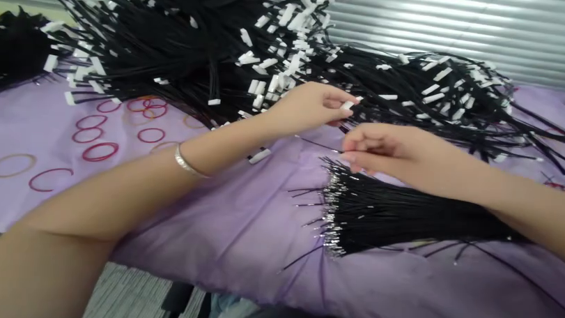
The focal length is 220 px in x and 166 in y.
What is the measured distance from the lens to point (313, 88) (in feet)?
0.739

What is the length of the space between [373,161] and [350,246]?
0.126m

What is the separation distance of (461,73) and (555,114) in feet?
0.735

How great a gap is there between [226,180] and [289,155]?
95 mm

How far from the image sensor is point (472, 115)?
39.2 cm

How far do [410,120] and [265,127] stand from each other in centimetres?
28.8

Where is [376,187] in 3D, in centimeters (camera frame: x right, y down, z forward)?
(11.6, 4.5, 27.9)

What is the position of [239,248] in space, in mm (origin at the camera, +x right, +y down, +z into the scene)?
(-43, 116, 236)

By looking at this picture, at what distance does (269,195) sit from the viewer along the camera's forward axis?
27.0 cm

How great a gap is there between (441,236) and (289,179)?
0.187 m

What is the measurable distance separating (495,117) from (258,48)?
437 millimetres

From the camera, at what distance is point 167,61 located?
312 mm

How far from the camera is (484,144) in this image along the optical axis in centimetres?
35.4

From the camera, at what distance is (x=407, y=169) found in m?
0.182

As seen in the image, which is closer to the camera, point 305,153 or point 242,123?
point 242,123

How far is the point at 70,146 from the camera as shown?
0.957 feet

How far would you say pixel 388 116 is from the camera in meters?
0.370

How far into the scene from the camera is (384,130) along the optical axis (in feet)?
0.609

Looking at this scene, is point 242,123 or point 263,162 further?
point 263,162

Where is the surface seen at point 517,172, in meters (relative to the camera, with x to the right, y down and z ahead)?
(0.347, 0.025, 0.330)
